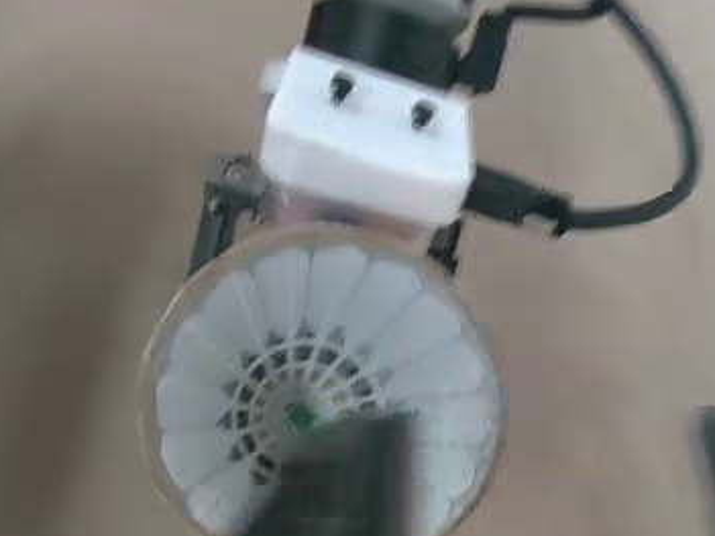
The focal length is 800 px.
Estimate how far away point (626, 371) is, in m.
0.359
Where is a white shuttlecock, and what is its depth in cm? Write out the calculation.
Position in the image: (310, 325)
Edges: (145, 377), (499, 389)
Apparent size = sqrt((499 - 145)^2 + (389 - 377)^2) = 354 px
Real size ≈ 6.3 cm
Depth = focal length * real size / apparent size = 800 * 6.3 / 354 = 14.2 cm
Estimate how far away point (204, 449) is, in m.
0.132
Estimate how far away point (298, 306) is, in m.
0.133
